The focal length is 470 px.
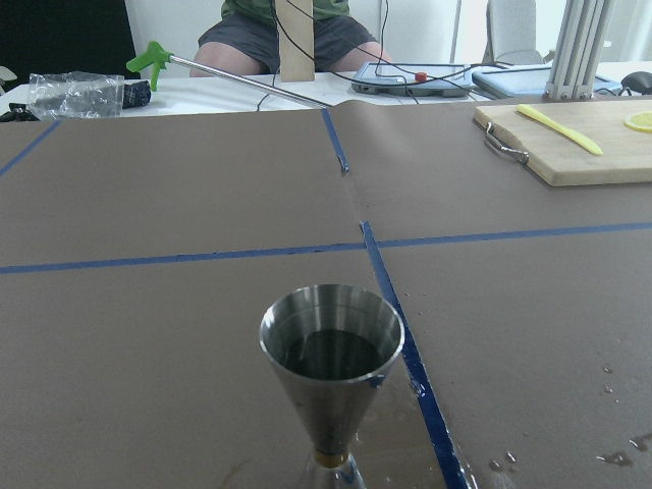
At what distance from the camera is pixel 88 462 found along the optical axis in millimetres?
244

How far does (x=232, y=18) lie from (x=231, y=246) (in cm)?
136.6

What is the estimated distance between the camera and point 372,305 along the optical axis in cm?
17.0

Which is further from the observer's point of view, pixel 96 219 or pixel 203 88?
pixel 203 88

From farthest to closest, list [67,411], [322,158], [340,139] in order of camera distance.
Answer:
[340,139] → [322,158] → [67,411]

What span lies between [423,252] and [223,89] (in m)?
1.00

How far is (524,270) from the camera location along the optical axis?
38.0 centimetres

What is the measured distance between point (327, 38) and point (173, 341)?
1428 mm

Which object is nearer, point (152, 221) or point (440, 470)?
point (440, 470)

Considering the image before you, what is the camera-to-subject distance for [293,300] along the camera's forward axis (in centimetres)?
17.1

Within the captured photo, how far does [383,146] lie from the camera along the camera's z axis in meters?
0.61

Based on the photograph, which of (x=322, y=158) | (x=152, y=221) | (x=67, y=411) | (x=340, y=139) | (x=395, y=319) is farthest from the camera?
(x=340, y=139)

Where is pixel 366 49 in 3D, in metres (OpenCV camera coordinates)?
(0.126, -0.627, 1.501)

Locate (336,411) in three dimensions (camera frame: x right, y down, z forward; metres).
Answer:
(0.003, 0.052, 0.151)

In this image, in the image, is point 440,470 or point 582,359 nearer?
point 440,470

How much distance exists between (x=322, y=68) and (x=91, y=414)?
1.47m

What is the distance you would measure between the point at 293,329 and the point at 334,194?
338 millimetres

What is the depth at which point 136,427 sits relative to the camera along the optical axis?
26.1 centimetres

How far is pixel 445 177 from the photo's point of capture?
529 millimetres

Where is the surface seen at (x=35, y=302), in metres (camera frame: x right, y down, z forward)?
(-0.218, 0.041, 0.354)

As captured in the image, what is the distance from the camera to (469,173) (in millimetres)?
535

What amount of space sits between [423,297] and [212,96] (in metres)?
1.00

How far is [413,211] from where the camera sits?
0.46 metres
